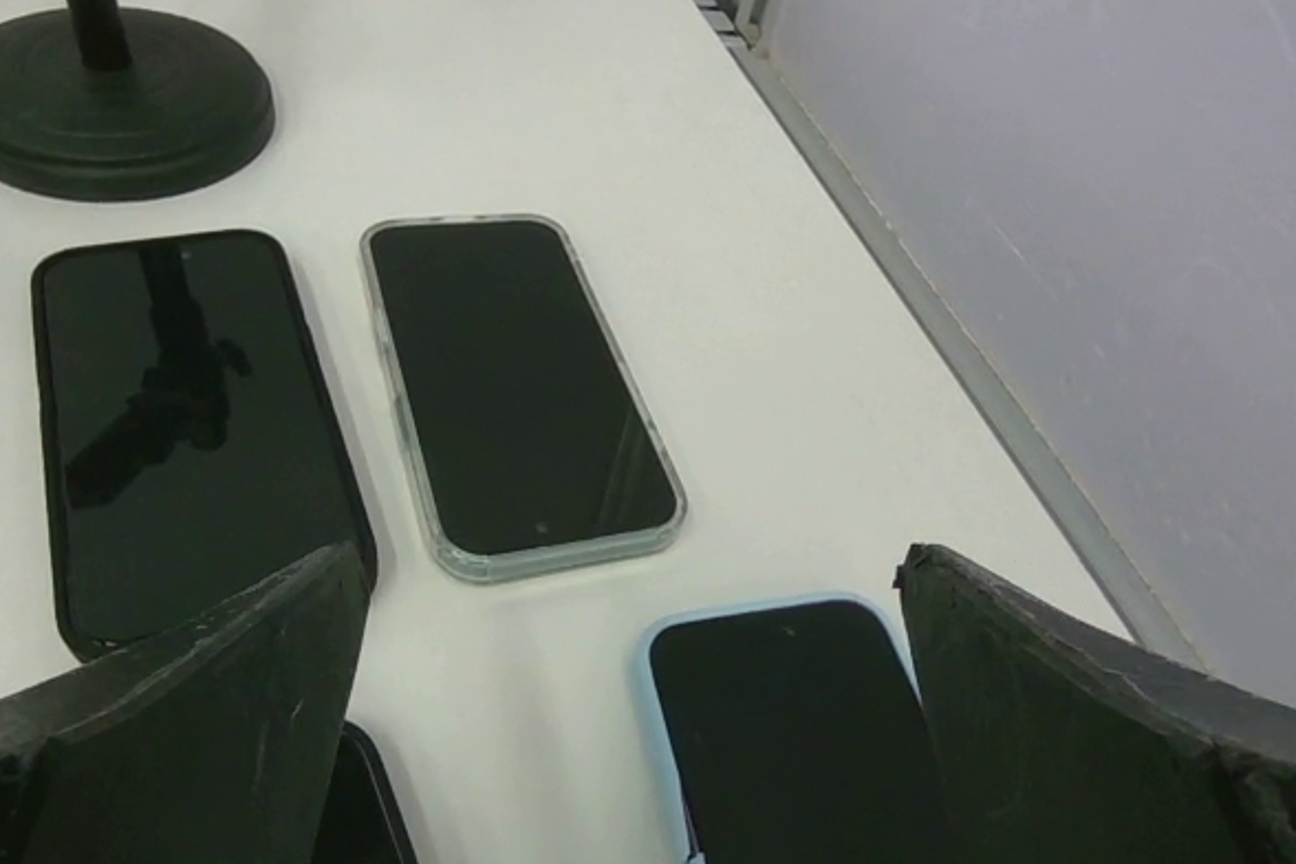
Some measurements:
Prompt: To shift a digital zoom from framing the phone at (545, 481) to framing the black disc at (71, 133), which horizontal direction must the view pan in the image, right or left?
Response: left

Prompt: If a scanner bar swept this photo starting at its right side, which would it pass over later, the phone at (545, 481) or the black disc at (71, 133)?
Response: the black disc

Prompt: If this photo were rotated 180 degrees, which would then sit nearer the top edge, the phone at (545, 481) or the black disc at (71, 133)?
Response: the phone

